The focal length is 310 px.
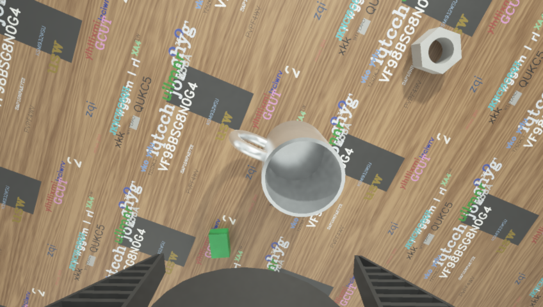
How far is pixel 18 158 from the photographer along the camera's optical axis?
13.57 inches

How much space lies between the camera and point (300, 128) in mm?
290

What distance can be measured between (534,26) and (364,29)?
174mm

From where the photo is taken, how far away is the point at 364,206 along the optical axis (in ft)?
1.200

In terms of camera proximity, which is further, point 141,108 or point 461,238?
point 461,238

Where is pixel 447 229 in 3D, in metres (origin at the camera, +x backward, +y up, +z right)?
(-0.375, -0.091, 0.212)

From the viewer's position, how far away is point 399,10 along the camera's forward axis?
311mm

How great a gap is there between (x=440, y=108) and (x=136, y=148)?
33.5cm

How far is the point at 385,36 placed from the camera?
1.042 ft

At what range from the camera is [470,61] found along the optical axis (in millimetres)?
325

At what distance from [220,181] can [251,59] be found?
138mm

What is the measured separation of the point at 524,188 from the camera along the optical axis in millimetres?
363

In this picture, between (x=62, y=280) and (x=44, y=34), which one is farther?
(x=62, y=280)

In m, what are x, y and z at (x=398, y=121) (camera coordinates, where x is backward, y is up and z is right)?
(-0.340, 0.035, 0.139)

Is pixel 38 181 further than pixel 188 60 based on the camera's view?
Yes

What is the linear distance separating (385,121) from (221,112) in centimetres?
17.8

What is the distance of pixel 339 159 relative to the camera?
0.257 m
